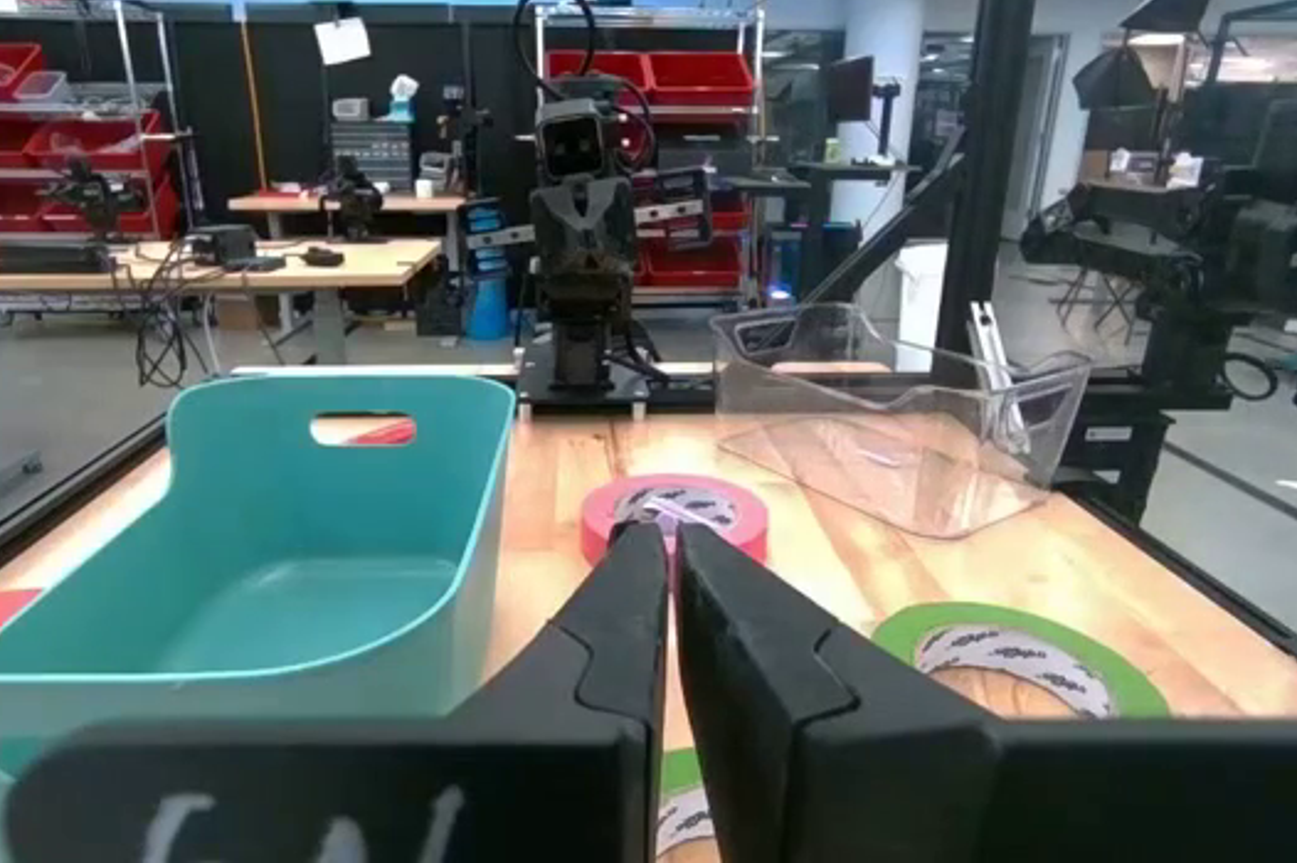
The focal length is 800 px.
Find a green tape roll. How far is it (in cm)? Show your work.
Position in the image: (930, 625)
Opposite edges: (1020, 677), (1034, 614)
Apparent span = √((1034 - 1020)² + (677 - 614)²) = 65 px
Actual span ≈ 3.1 cm
Distance from the camera = focal length × actual span / apparent span = 800 × 3.1 / 65 = 38.2 cm
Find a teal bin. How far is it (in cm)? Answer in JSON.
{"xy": [284, 600], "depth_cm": 44.4}
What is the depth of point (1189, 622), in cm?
43.8
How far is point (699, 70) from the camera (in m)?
4.430
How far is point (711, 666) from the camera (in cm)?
8.5
